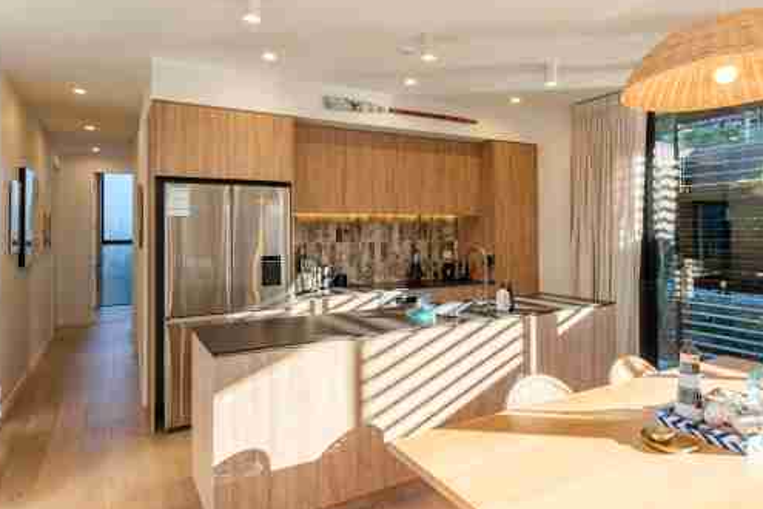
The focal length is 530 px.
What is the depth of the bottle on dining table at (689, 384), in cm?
183.7
